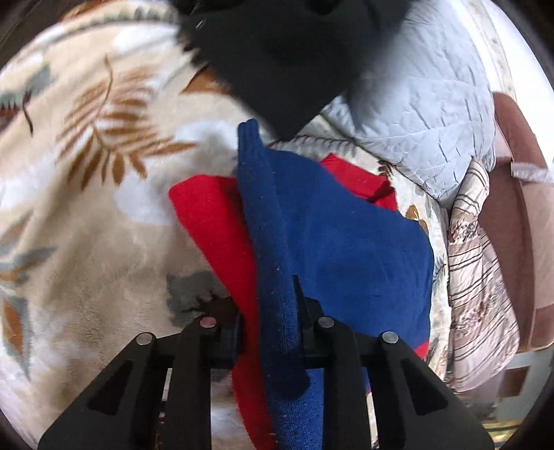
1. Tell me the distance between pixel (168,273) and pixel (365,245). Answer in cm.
Around 18.5 cm.
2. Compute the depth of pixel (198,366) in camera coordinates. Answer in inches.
It's about 2.1 in away.
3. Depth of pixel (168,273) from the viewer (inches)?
Around 5.6 in.
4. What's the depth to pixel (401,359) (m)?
Roughly 0.052 m from the viewpoint.
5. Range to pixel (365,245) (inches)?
Roughly 8.0 in.
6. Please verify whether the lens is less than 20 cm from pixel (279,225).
Yes
